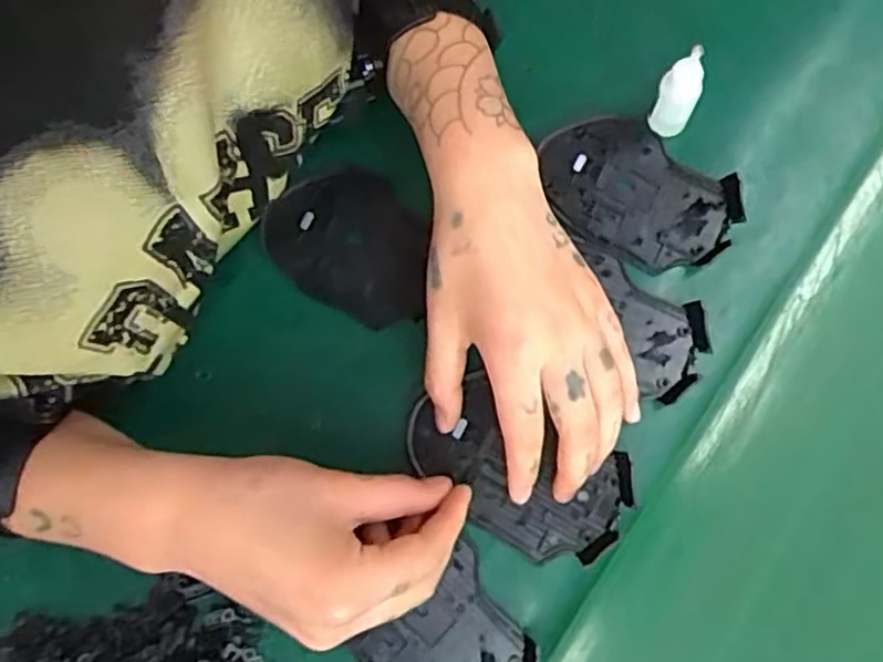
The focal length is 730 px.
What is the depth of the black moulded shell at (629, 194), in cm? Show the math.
Edges: (543, 140), (727, 246)
Real size ~ 12.2 cm
Apparent size = sqrt((727 - 543)**2 + (246 - 140)**2) = 212 px
Distance from the camera = focal length * real size / apparent size = 730 * 12.2 / 212 = 42.0 cm
